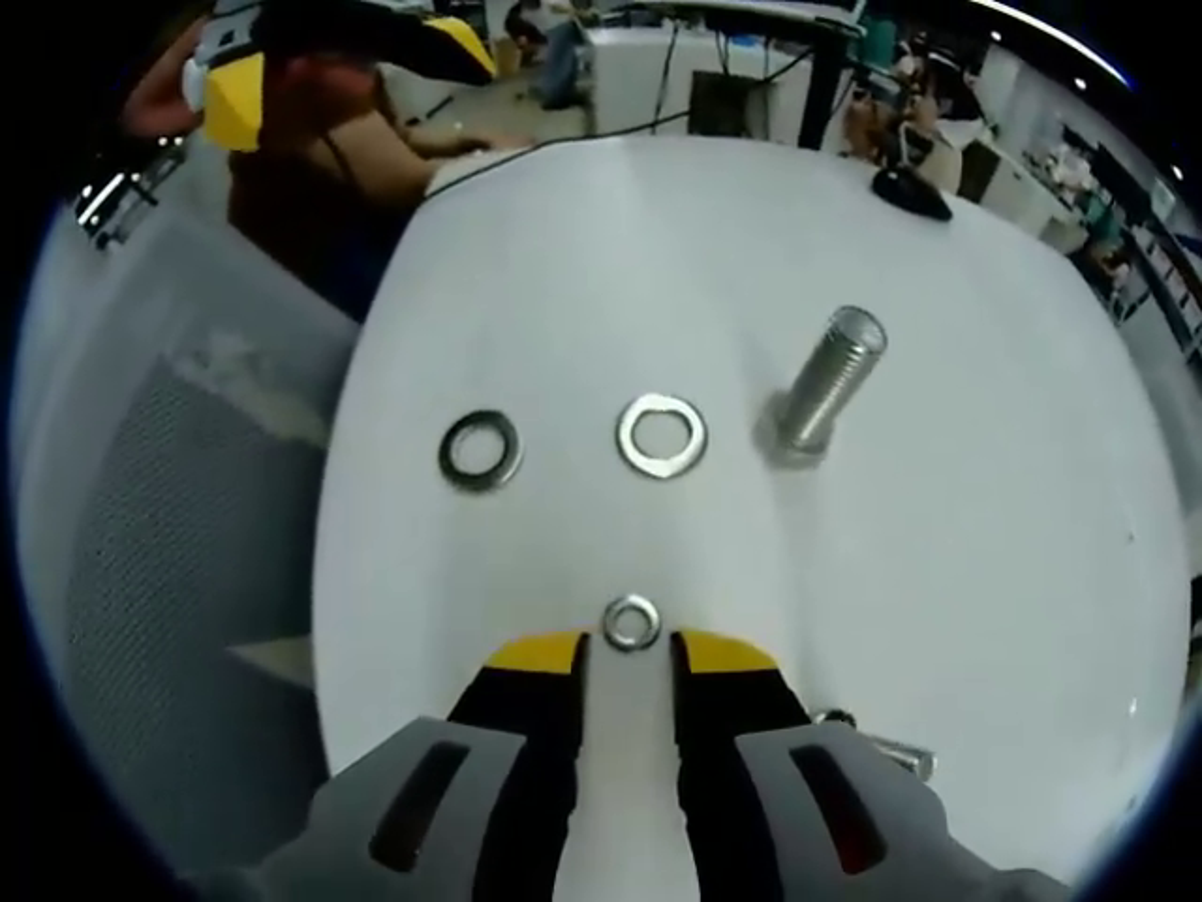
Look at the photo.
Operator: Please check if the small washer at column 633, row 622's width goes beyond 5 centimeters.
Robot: no
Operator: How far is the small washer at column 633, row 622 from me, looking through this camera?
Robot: 0.126 meters
